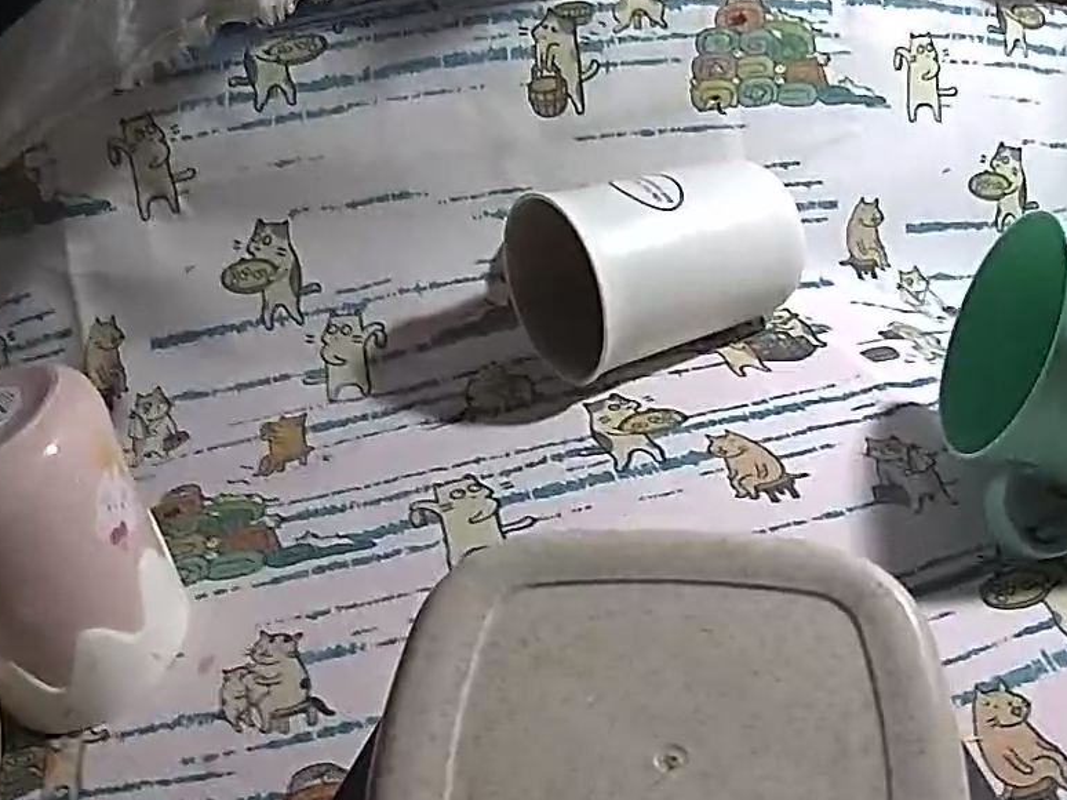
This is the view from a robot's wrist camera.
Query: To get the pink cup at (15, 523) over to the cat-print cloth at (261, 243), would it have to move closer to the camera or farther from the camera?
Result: Farther.
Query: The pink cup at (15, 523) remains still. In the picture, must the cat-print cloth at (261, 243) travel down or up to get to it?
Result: Down.
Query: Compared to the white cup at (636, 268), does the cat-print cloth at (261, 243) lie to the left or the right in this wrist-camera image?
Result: Left.
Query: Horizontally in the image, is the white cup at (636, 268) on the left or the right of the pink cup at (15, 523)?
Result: Right.
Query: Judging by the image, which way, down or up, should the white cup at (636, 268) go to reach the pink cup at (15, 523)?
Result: Down.
